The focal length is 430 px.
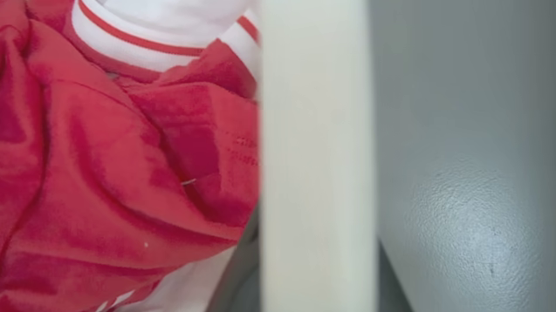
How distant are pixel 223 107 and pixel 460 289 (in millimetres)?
242

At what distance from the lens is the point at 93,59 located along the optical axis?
176mm

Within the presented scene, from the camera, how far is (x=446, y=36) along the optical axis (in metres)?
0.33

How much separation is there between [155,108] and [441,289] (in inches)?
9.82

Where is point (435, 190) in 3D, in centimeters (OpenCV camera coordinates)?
(12.0, 2.6, 32.0)

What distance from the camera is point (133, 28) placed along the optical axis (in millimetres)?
172

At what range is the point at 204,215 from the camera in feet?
0.53

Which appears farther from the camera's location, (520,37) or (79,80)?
(520,37)

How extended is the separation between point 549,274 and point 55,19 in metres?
0.33

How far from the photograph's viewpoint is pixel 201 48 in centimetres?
17.2

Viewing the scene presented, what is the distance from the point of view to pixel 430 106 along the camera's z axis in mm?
329

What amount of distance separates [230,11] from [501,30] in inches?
9.93

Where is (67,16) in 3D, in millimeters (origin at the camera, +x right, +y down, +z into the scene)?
(-89, -59, 181)

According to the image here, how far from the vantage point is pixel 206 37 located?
0.17 metres

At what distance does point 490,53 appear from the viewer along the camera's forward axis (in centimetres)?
32.2

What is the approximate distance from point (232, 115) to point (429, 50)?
237mm

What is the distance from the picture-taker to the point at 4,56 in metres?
0.16

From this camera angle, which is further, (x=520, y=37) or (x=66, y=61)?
(x=520, y=37)

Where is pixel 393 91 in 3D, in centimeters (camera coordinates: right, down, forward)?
(9.3, -5.2, 33.7)

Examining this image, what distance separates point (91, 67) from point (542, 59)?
309 mm
